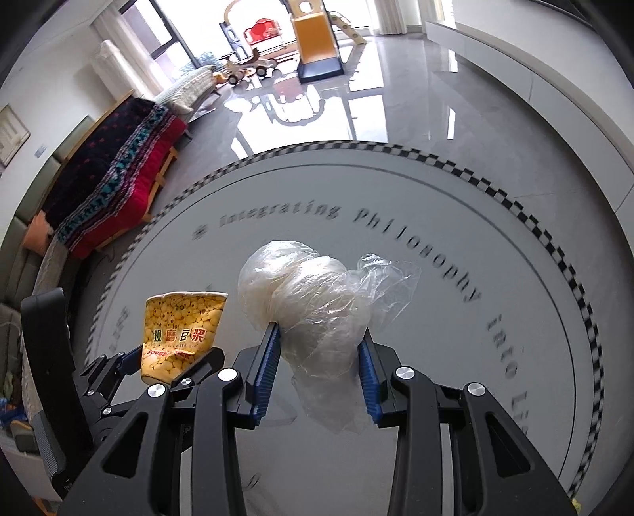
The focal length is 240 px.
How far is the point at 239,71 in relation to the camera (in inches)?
71.46

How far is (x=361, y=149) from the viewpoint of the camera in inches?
11.68

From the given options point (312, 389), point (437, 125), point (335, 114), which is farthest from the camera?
point (335, 114)

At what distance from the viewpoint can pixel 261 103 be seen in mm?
1482

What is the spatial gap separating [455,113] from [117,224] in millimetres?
1930

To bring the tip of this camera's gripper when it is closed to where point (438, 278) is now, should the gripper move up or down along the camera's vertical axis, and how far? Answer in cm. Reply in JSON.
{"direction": "up", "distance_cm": 2.7}

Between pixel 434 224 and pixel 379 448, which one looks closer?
pixel 379 448

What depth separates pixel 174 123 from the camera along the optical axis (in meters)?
1.243

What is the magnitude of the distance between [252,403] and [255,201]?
0.279 metres

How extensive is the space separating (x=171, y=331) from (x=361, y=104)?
1.398 meters

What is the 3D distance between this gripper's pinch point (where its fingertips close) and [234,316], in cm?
14.0

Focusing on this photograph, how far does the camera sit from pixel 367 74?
4.349 ft

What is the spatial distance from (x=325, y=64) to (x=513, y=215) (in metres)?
1.998

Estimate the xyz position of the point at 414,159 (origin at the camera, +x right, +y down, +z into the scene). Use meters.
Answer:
(0.121, -0.136, 0.265)

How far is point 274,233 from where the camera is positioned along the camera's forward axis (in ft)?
0.890

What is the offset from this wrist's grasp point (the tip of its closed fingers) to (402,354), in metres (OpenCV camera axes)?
(0.068, 0.034, 0.051)

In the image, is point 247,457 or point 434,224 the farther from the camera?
point 434,224

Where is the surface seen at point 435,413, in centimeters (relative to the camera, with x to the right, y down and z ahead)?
(3.4, 4.2, 5.5)

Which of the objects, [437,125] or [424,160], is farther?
[437,125]

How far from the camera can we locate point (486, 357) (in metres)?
0.156

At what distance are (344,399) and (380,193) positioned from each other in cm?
21.9

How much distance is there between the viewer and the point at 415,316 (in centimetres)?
19.1

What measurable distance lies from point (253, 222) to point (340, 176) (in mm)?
121

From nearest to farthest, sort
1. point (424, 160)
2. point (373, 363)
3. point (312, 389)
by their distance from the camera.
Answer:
point (373, 363), point (312, 389), point (424, 160)

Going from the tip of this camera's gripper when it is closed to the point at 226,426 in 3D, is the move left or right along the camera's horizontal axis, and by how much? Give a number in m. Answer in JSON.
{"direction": "left", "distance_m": 0.026}

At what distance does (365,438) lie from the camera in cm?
15.7

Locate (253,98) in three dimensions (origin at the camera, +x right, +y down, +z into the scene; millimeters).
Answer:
(-518, -1376, 1581)
